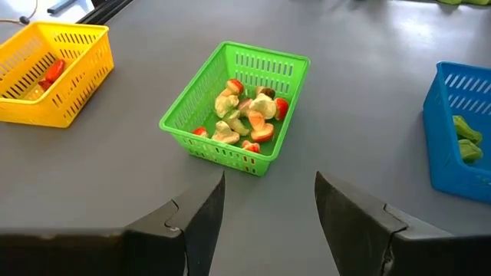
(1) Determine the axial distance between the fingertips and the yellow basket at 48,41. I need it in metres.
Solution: 0.289 metres
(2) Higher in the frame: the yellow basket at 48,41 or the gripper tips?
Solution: the yellow basket at 48,41
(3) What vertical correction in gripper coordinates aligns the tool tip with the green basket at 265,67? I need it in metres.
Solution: up: 0.035 metres
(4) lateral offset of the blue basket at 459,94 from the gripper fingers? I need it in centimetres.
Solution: right: 24.4 centimetres
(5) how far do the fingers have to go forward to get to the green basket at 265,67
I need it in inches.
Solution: 8.9 inches
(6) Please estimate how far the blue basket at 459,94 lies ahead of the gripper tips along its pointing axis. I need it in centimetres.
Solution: 20.2 centimetres
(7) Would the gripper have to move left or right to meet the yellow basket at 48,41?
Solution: left
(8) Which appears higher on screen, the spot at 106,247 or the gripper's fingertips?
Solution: the gripper's fingertips
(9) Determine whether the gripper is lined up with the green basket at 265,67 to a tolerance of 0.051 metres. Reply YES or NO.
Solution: YES
